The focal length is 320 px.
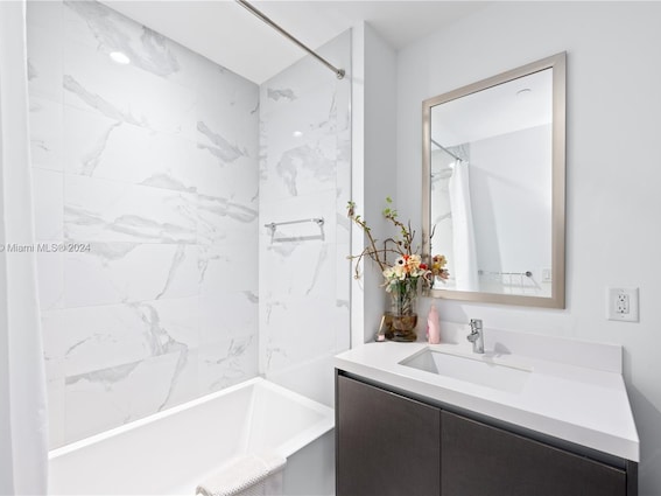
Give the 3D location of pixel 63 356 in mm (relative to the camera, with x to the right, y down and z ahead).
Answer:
(-1136, 461, 1316)

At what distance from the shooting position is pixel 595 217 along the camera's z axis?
1226mm

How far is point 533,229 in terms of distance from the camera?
4.44 ft

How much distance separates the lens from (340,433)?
1.32 metres

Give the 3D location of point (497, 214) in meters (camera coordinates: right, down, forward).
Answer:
(0.74, -0.15, 1.45)

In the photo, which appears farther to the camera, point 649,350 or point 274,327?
point 274,327

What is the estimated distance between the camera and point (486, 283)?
1.46 m

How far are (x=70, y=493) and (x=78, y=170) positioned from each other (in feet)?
4.39

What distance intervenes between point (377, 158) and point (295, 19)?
78cm

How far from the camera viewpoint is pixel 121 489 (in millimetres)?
1394

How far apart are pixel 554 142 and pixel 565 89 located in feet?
0.68

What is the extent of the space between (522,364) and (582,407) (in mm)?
338

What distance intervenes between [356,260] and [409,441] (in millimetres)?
798

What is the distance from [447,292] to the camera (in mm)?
1568

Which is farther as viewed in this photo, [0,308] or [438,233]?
[438,233]

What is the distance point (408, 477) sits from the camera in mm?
1108

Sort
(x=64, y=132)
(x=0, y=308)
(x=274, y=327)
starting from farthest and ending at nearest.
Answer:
1. (x=274, y=327)
2. (x=64, y=132)
3. (x=0, y=308)

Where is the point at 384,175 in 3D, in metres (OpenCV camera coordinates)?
(0.28, -0.38, 1.68)

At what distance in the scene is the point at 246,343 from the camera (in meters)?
2.04

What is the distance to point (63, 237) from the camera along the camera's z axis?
4.33 ft

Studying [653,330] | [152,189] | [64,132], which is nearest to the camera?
[653,330]

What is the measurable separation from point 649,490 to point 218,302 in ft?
6.49
